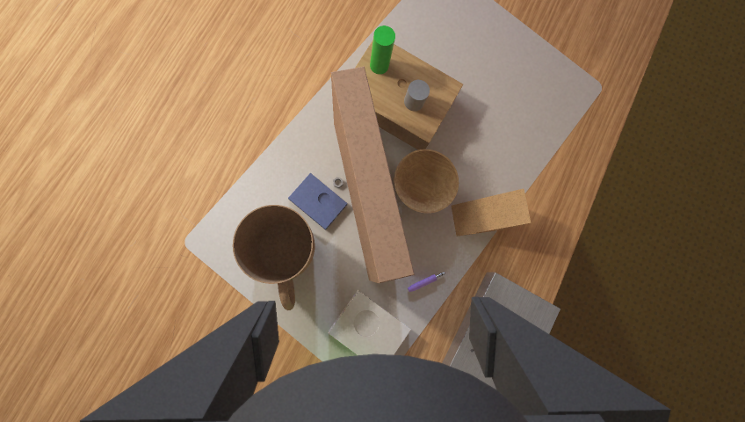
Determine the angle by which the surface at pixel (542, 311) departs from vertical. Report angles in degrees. around 90 degrees
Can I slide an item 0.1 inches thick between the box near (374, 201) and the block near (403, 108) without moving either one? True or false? true
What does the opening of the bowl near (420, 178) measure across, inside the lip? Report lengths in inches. around 3.1 inches
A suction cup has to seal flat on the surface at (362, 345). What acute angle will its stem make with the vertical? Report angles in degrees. around 0 degrees
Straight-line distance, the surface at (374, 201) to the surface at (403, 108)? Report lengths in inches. around 7.2 inches
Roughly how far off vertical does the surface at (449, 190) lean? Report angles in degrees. around 32 degrees
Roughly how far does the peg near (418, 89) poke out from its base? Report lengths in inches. around 1.3 inches
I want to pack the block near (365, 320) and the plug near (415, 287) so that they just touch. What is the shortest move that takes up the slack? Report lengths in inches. around 1.5 inches
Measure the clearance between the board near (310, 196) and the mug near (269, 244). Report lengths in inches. around 0.6 inches
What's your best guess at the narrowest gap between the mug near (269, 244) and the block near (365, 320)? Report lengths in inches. around 2.2 inches
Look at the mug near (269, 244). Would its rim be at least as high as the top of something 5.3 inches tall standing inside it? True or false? false
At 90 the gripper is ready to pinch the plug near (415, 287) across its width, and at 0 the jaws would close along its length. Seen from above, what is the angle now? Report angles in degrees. around 23 degrees
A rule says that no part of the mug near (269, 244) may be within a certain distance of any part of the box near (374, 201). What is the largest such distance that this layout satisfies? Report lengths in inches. around 2.2 inches
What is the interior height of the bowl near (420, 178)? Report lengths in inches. around 1.5 inches
